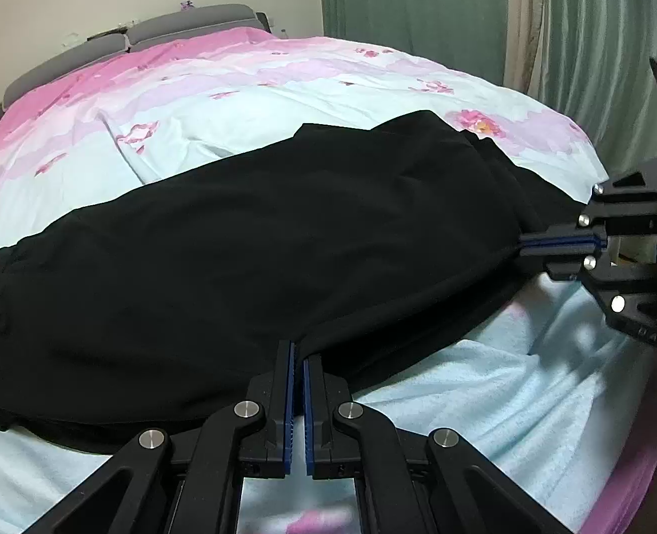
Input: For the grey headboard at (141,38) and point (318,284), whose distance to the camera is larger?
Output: Looks like the grey headboard at (141,38).
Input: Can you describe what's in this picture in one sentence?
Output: Two black robotic grippers hold a dark garment over a bed with pink and white floral bedding, with a grey headboard and greenish curtains behind.
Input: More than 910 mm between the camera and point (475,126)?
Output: no
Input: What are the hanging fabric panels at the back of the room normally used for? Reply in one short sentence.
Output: Curtains are used to block light and give privacy at a window.
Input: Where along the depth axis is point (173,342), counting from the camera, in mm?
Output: It's 130 mm away.
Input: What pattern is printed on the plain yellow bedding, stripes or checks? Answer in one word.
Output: Floral
